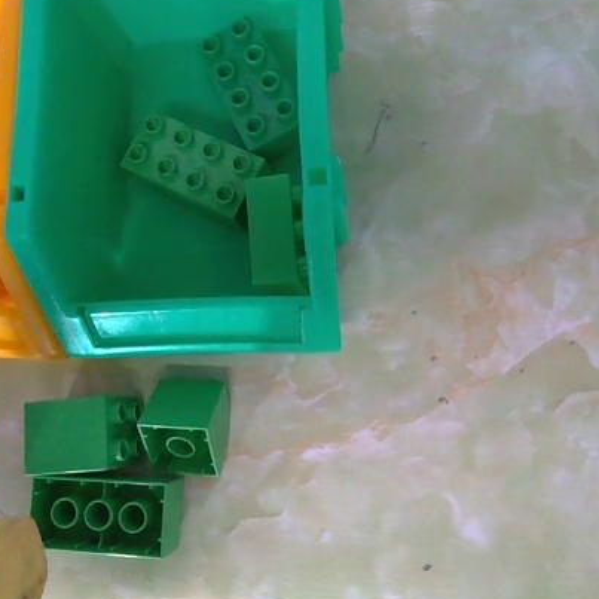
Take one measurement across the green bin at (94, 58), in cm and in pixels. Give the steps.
Real span ≈ 12.3 cm
Opposite edges: (11, 156), (336, 156)
Apparent span = 336 − 11 = 325 px
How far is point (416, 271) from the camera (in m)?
0.270
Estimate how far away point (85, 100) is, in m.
0.254
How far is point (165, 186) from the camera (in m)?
0.271
